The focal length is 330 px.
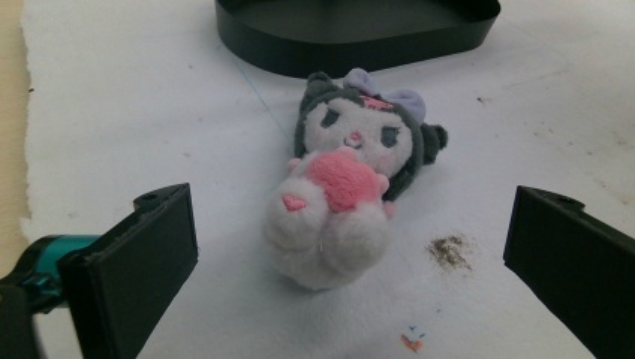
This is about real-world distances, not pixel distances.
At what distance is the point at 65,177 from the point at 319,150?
136 mm

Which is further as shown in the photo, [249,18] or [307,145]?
[249,18]

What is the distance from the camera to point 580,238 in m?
0.072

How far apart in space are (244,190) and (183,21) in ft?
0.631

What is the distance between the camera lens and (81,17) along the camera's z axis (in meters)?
0.265

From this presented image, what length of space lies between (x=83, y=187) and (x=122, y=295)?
13.7 cm

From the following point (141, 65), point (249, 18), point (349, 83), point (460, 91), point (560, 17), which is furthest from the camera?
point (560, 17)

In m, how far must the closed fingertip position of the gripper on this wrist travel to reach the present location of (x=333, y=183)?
0.010

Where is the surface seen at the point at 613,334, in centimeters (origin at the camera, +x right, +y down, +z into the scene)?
(6.0, 3.1, 6.5)

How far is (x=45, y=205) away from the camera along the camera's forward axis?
158mm

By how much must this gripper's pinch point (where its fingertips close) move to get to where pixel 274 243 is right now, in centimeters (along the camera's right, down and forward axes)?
(-2.5, 1.6, 0.7)

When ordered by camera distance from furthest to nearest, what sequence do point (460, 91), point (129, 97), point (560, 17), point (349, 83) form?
point (560, 17) → point (460, 91) → point (129, 97) → point (349, 83)

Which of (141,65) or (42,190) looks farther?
(141,65)

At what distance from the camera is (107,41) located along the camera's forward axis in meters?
0.249

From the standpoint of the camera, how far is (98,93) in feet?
0.695

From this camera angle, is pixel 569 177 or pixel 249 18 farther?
pixel 249 18

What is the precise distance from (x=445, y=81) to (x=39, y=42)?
0.318 meters

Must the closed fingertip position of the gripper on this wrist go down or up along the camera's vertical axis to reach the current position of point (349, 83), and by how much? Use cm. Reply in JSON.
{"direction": "up", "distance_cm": 5.9}

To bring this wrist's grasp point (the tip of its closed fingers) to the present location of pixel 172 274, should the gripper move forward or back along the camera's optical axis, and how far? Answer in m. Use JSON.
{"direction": "back", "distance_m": 0.034}

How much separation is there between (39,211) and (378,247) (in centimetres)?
16.1

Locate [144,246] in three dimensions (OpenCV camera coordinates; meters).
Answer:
(-0.037, 0.014, 0.069)

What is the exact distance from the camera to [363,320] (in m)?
0.144

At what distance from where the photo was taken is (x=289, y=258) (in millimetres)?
122

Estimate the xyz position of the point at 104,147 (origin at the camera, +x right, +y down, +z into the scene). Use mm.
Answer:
(-122, -19, 185)

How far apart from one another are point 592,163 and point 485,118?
81mm

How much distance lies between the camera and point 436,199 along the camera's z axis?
0.195 metres

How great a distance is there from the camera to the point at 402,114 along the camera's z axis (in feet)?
0.518
